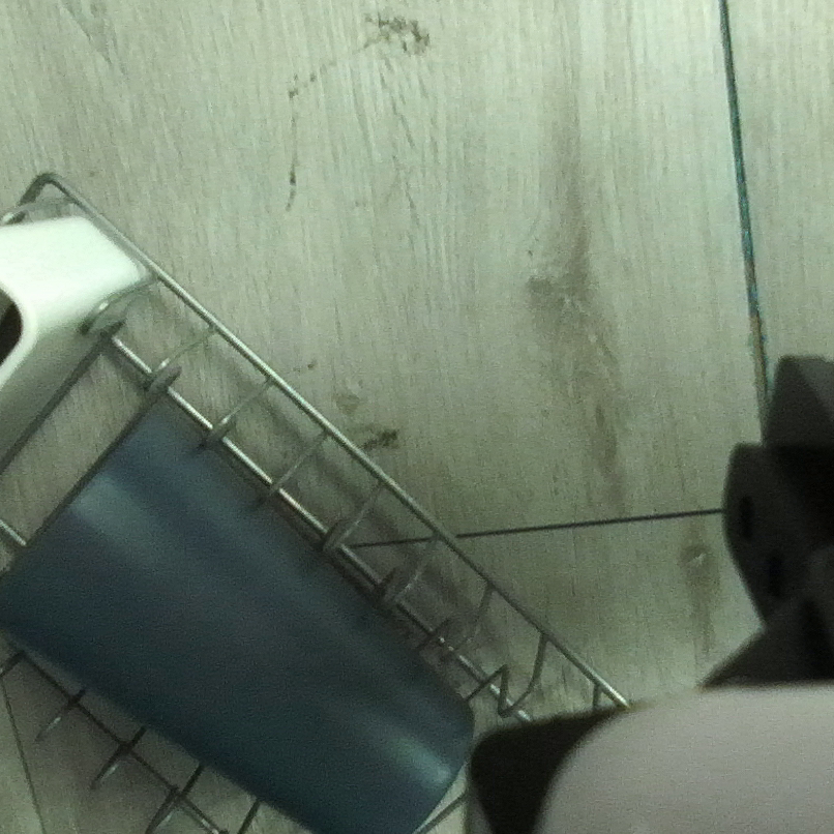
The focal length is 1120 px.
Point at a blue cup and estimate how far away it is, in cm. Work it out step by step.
Position in the image: (167, 598)
Endpoints: (66, 502), (430, 813)
Size in the image = sqrt((430 - 66)^2 + (813 - 502)^2) = 479 px
True size: about 15.1 cm
Depth = focal length * true size / size in the image = 1120 * 15.1 / 479 = 35.3 cm
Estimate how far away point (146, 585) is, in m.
0.332
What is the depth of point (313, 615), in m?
0.355
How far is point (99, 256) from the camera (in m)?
0.369
